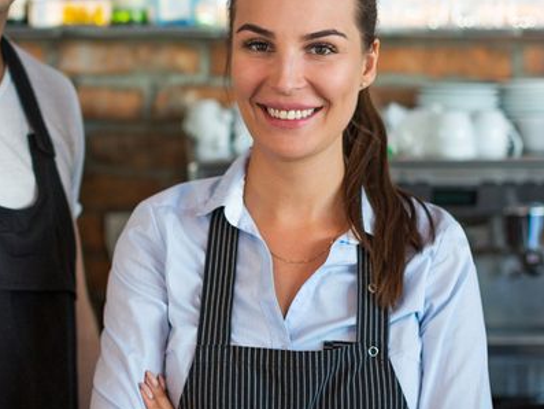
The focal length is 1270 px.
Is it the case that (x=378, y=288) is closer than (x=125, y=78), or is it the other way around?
(x=378, y=288)

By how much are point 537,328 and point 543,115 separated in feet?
1.50

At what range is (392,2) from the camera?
9.02 ft

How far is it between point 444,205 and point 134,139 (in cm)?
77

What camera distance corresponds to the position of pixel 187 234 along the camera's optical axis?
163 cm

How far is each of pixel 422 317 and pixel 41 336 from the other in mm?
558

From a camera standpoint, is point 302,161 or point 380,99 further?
point 380,99

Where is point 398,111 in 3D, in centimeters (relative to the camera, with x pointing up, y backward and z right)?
(18, -254, 25)

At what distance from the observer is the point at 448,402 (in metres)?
1.54

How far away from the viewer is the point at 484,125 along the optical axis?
8.19 feet

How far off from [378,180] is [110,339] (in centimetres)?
42

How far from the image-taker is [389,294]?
157cm

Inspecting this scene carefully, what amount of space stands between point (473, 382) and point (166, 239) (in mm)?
418

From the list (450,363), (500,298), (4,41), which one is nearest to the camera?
(450,363)

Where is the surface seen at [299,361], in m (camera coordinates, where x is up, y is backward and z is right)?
(-0.19, -1.56, 0.03)

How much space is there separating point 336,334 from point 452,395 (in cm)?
16

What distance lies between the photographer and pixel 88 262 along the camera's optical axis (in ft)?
9.24

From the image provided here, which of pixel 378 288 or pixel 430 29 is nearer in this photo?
pixel 378 288

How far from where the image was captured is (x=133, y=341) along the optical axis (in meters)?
1.57

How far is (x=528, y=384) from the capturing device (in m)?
2.53

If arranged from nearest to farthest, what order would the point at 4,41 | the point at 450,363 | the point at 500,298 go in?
the point at 450,363 → the point at 4,41 → the point at 500,298

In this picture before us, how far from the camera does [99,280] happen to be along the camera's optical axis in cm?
281

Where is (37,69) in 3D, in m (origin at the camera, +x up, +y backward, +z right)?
(0.21, -1.99, -0.37)
